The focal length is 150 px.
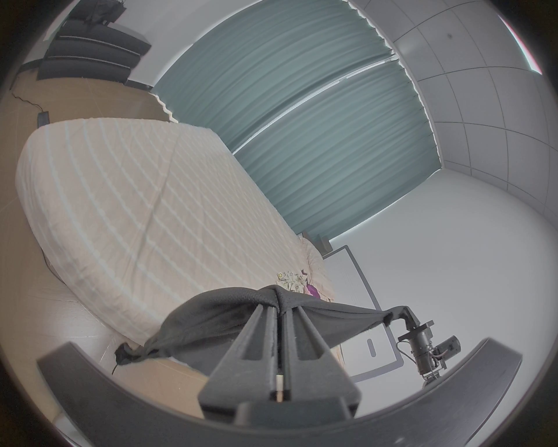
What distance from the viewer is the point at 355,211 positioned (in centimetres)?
201.9

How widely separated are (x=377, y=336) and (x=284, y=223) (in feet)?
4.51

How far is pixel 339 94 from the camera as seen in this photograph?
1322 mm

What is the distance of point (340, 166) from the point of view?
172.1 centimetres

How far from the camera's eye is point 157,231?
0.39 m

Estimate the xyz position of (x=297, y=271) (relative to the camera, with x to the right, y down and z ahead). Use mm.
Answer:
(152, 390, 1174)

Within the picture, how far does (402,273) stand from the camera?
44.23 inches

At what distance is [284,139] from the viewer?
1.61 m

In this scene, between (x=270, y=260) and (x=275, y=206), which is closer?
(x=270, y=260)

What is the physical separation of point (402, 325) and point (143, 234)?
159.7cm

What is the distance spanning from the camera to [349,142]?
5.180 ft

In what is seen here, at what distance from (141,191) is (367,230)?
2221mm

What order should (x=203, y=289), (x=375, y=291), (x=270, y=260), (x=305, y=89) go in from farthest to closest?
(x=305, y=89), (x=375, y=291), (x=270, y=260), (x=203, y=289)

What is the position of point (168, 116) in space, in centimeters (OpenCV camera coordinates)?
(-142.4, -137.3, 141.7)

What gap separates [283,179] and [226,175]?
0.94 meters

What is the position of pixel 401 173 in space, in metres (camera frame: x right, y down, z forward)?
(1.722, -0.705, 1.693)

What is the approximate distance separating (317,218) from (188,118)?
2178 millimetres

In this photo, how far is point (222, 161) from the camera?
1095mm

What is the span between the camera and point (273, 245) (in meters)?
1.08

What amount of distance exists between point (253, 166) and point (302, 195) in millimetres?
725

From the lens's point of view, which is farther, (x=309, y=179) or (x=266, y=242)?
(x=309, y=179)

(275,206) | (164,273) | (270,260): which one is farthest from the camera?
(275,206)

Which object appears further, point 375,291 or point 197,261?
point 375,291
